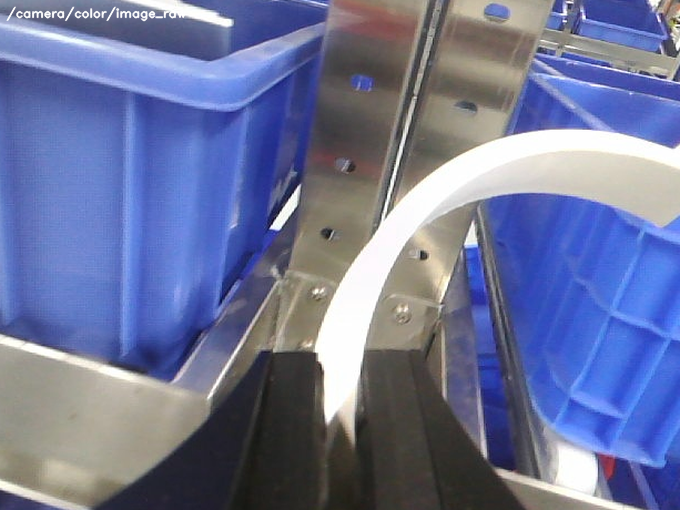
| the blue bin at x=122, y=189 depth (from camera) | 273 millimetres. |
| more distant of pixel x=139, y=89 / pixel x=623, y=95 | Pixel x=623, y=95. |
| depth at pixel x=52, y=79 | 250 millimetres. |
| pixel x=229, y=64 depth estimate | 257 millimetres. |
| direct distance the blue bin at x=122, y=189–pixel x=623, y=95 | 607 millimetres. |
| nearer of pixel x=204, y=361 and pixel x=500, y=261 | Pixel x=204, y=361. |
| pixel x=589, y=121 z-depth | 383 millimetres. |
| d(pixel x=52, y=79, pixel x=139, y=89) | 48 millimetres. |
